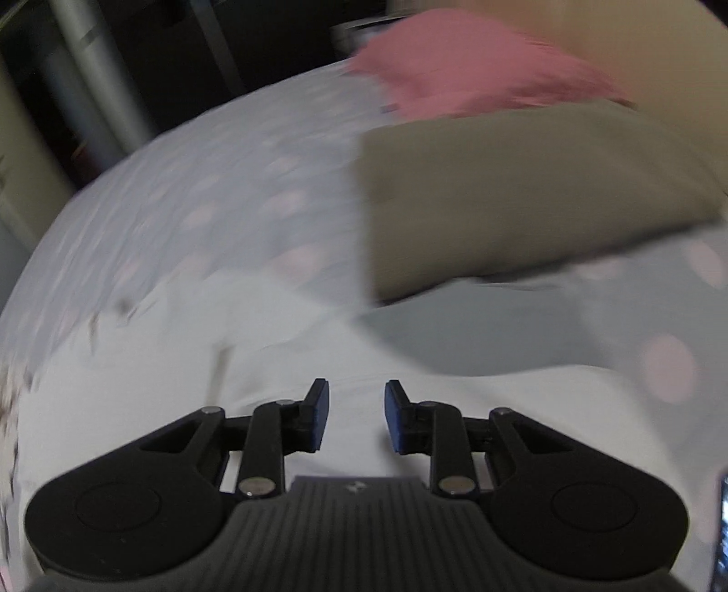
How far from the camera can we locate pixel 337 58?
1759mm

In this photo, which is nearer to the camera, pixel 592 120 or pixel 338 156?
pixel 592 120

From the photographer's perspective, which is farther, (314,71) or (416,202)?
(314,71)

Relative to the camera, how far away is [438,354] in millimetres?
261

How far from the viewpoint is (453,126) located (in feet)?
1.234

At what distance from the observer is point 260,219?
1.626ft

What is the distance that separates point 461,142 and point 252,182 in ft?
1.308

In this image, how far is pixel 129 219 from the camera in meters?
0.673

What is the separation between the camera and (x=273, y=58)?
168.8 centimetres

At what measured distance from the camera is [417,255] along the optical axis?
302mm

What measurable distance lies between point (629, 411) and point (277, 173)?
2.042 ft

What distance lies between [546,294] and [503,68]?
1.653ft

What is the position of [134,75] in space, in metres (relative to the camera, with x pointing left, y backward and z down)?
(1.480, -1.474, -1.525)

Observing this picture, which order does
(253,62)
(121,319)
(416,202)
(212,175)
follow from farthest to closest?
1. (253,62)
2. (212,175)
3. (121,319)
4. (416,202)

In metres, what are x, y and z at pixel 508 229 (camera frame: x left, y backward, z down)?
(-0.136, -0.286, -0.072)

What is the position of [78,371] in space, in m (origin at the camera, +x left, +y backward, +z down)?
(0.438, -0.388, 0.100)

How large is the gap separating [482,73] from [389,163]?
35.9 centimetres

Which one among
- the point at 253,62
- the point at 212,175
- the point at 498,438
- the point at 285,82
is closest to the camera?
the point at 498,438

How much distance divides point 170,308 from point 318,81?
0.981m

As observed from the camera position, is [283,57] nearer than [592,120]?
No

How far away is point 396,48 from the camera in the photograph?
27.26 inches

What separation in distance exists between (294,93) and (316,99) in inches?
6.84

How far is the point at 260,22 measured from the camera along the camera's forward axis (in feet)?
4.870
